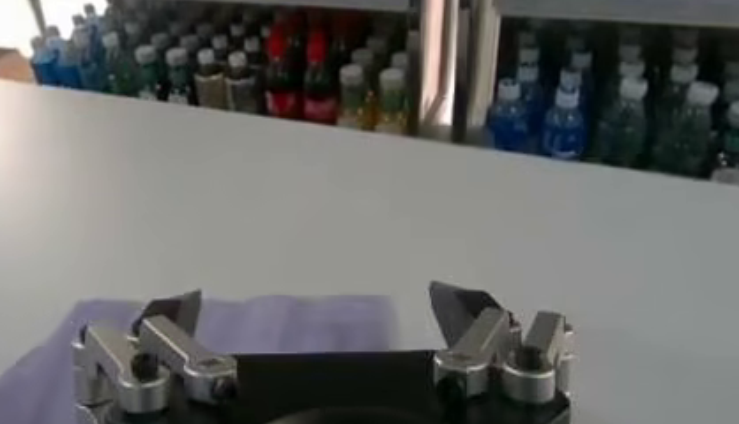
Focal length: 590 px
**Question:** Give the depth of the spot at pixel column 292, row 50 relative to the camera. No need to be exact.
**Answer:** Somewhere near 992 mm.

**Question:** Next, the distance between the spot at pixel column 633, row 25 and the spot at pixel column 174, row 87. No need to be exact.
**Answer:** That's roughly 802 mm.

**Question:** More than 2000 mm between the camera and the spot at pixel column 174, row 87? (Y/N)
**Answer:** N.

